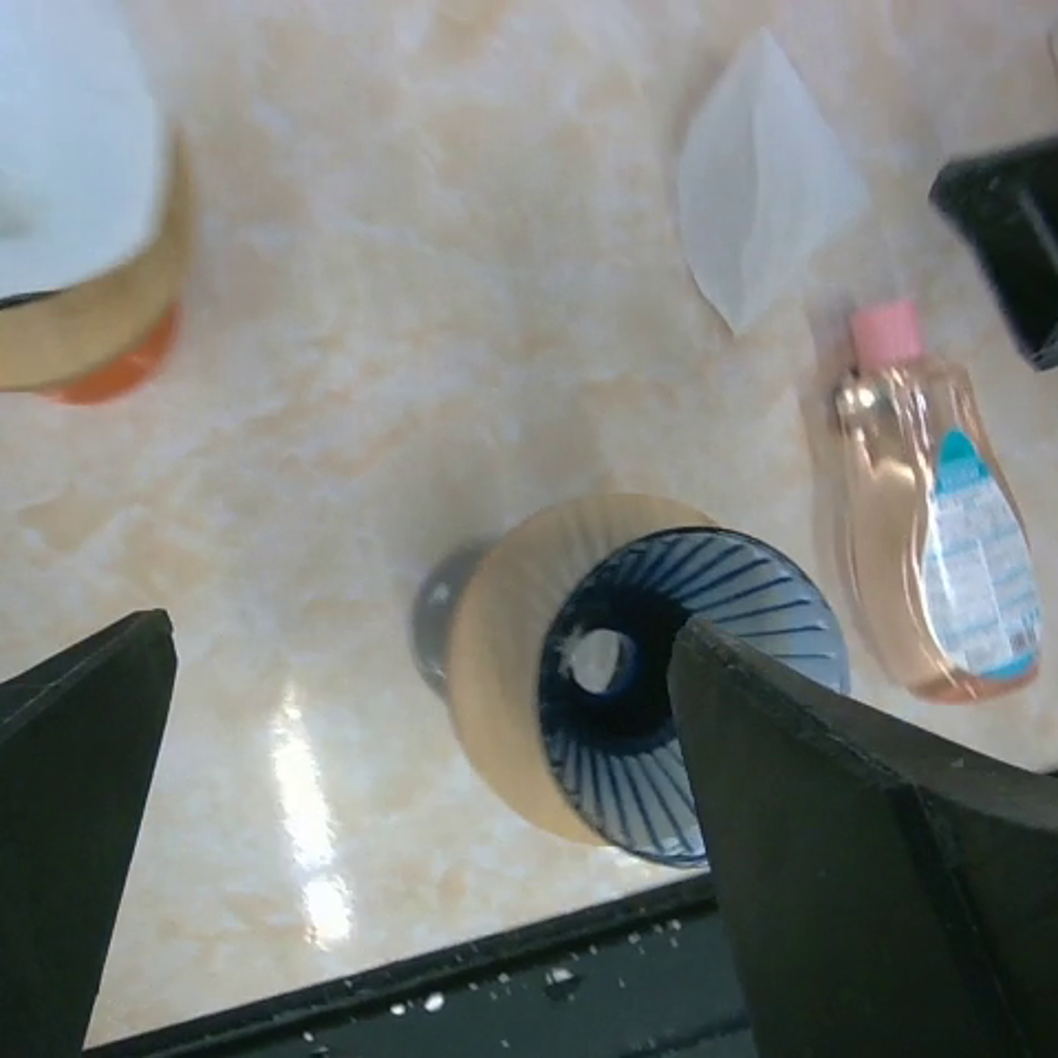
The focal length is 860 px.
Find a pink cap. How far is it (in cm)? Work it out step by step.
Location: (887, 329)
Endpoints: (881, 305), (891, 364)
Span in the image = sqrt((891 - 881)**2 + (364 - 305)**2) = 60 px
Actual span ~ 3.0 cm
Depth = focal length * actual span / span in the image = 860 * 3.0 / 60 = 43.0 cm
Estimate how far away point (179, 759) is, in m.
0.404
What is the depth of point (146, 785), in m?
0.138
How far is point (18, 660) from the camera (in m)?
0.392
